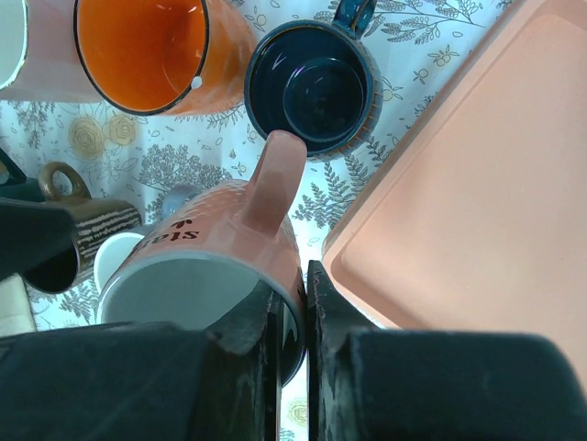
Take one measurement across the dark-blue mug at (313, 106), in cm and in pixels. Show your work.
Physical size: about 7.4 cm
Edge pixels: (308, 20), (317, 156)
Size in pixels = sqrt((317 - 308)^2 + (156 - 20)^2) = 136 px
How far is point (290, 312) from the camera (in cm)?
11.3
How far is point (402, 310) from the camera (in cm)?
26.9
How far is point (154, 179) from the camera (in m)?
0.32
